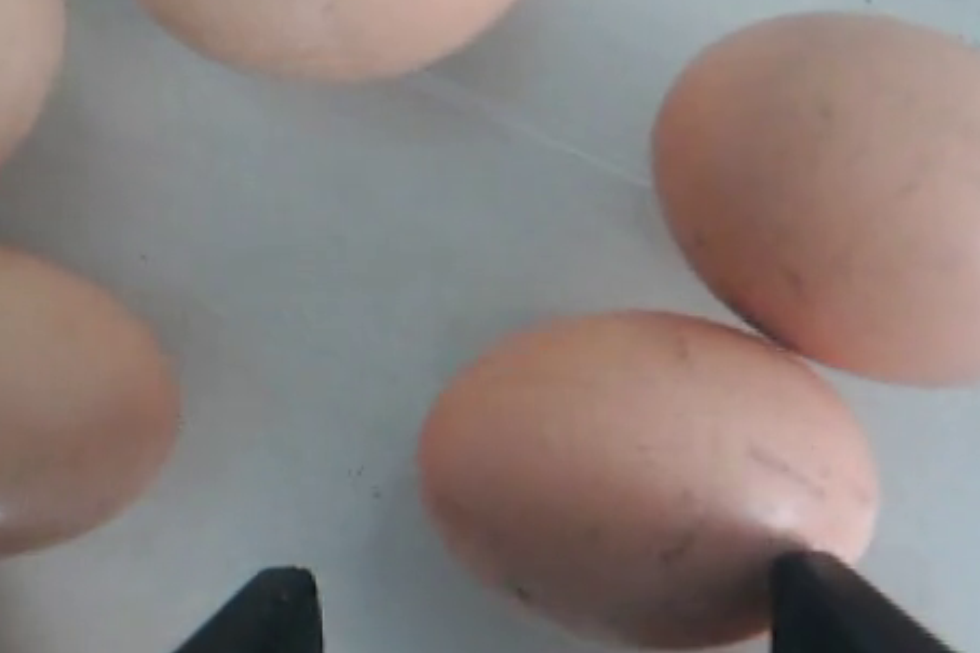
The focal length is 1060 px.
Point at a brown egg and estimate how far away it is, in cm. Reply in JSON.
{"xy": [872, 191], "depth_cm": 11.5}
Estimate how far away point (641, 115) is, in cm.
17.1
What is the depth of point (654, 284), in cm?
17.1
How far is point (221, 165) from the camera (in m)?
0.171
